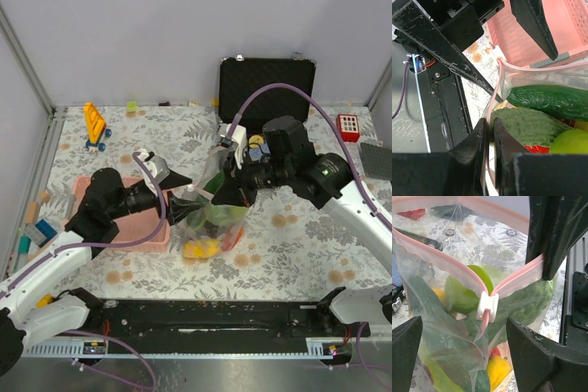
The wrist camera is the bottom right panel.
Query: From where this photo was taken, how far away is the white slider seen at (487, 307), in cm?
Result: The camera is 10.5 cm from the white slider seen at (487, 307).
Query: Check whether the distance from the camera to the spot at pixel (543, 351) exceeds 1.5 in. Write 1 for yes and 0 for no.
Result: 1
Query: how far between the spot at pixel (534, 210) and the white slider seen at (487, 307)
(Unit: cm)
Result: About 6.9 cm, straight-line.
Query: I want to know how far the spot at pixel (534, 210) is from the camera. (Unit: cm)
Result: Around 12.3 cm.
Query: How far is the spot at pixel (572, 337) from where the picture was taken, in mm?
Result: 462 mm, roughly.
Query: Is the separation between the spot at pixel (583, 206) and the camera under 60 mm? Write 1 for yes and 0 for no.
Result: 0
